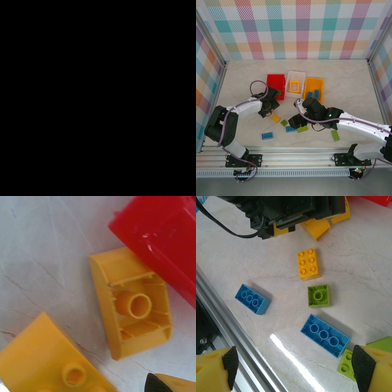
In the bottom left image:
Q: lateral offset of the curved orange-yellow lego near (58, 377) from the end effector's fingertips. [m] Just the number. Positive means right.
-0.006
How far to the side of the end effector does the red container near (179, 254) lie in m? Just the number. Count right as positive.
0.046
distance camera the curved orange-yellow lego near (58, 377)
[m] Just the number.
0.083
Looking through the gripper camera, what's the vertical distance between the gripper's aim line and the curved orange-yellow lego near (58, 377) in m? Just the number. Positive means down.
-0.010
Does the robot need to move its hand up or down, as its camera sees things, to point at the red container near (179, 254)?
up
